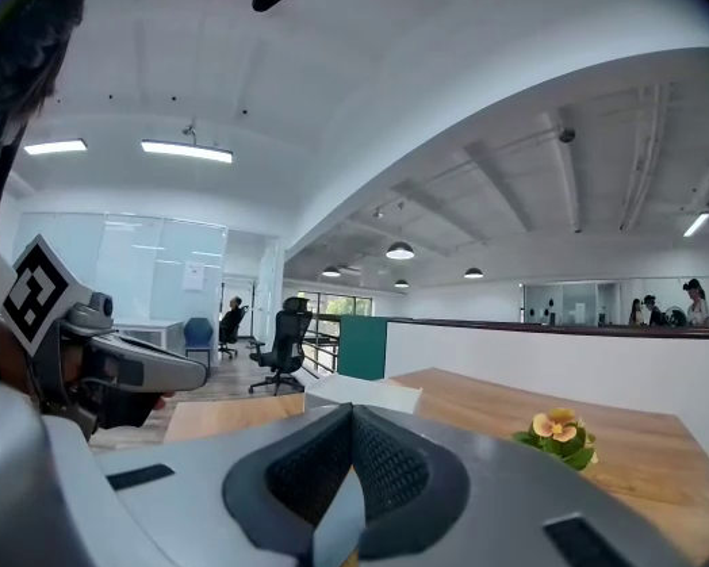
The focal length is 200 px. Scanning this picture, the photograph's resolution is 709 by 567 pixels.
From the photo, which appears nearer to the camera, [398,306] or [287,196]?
[287,196]

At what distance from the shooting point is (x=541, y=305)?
12.805 feet

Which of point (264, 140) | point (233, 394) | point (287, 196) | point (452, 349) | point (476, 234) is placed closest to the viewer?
point (452, 349)

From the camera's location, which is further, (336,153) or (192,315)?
(192,315)

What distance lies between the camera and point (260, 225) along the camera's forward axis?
346.8cm

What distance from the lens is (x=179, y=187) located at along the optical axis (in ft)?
9.008

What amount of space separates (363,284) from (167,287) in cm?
434.8

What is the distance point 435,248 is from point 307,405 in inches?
224.07

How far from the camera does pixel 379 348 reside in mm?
1276

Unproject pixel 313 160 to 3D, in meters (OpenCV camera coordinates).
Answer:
(-0.688, -2.100, 3.224)

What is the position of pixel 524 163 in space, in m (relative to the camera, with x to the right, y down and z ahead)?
(2.667, -1.982, 2.509)

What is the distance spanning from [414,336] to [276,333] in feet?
5.088

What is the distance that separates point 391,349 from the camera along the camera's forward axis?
118.6cm

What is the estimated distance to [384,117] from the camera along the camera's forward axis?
1.662m

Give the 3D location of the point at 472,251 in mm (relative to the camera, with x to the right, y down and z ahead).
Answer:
(3349, -974, 5383)

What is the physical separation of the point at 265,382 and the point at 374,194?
99.74 inches

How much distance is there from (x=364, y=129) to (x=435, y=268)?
4395 mm

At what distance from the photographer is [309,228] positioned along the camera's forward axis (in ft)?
9.443

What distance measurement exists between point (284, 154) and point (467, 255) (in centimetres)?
516.6

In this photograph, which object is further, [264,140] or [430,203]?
[430,203]

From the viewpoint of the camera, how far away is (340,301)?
17.705 ft

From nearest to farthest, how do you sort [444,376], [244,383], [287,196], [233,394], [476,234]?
[444,376], [233,394], [244,383], [287,196], [476,234]

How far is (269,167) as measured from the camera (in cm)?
321.5
